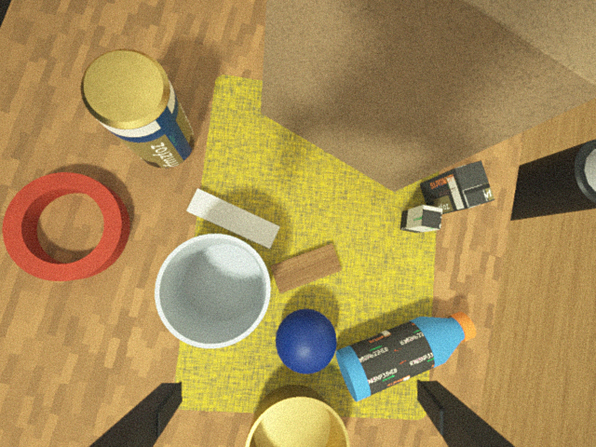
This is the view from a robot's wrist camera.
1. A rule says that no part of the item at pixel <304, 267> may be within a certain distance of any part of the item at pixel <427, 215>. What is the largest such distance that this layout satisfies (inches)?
3.4
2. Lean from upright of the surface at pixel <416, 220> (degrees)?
0
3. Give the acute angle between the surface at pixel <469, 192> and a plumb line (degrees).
89
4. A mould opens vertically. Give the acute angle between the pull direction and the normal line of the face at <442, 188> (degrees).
90
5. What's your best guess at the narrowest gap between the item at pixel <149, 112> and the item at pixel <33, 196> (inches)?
1.8
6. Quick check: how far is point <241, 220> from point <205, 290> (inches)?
3.4
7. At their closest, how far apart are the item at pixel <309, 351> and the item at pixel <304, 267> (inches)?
1.0
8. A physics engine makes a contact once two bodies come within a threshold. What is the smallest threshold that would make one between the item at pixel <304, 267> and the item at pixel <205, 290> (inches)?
0.4
